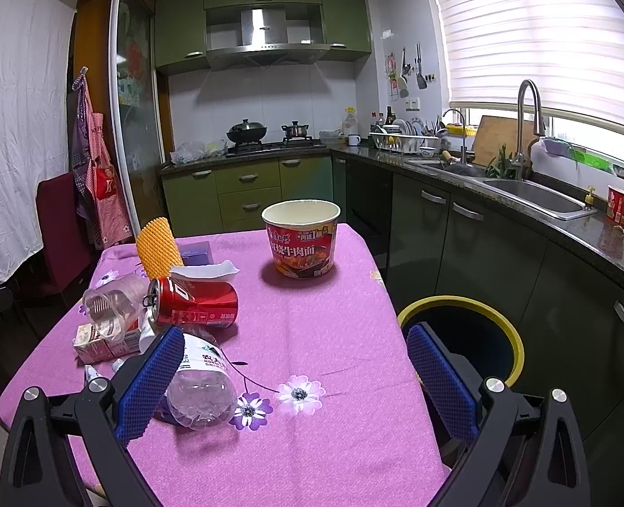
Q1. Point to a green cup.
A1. I can't see the green cup here.

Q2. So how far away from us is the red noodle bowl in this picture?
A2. Roughly 42.6 cm.

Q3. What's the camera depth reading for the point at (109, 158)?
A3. Roughly 111.0 cm.

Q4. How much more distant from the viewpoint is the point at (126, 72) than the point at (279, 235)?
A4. Roughly 63.7 cm.

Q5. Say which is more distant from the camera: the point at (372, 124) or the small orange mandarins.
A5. I don't see any small orange mandarins in this image.

